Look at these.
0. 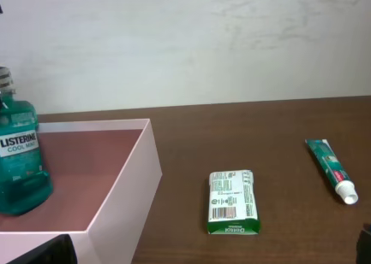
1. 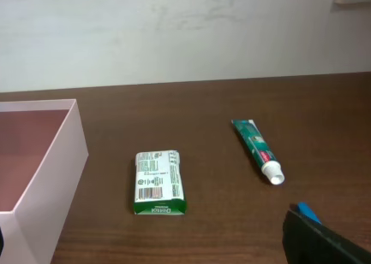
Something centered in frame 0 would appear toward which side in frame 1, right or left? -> Left
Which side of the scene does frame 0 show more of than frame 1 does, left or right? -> Left
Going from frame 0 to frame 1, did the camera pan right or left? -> Right
